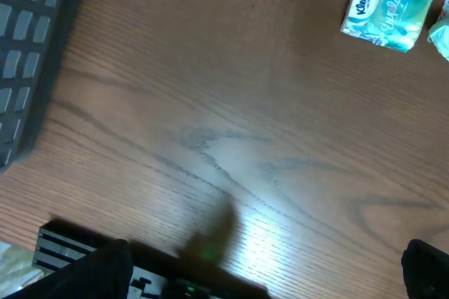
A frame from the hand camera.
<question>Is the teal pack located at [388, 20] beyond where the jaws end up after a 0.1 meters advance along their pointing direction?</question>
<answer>yes</answer>
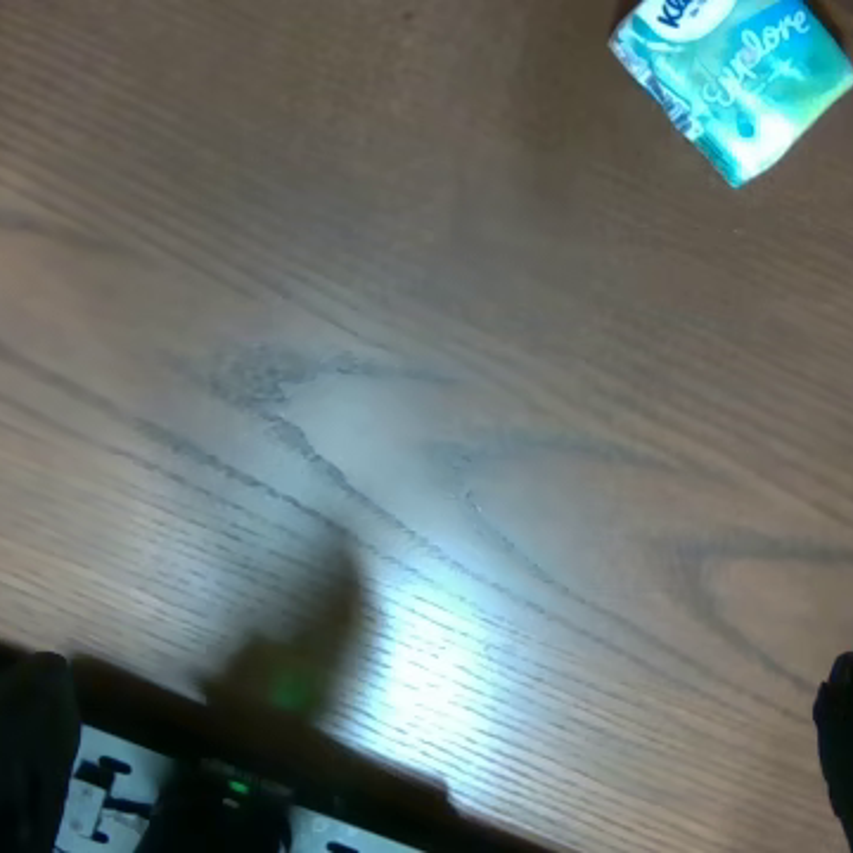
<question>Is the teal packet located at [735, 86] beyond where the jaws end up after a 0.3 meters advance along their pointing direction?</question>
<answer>no</answer>
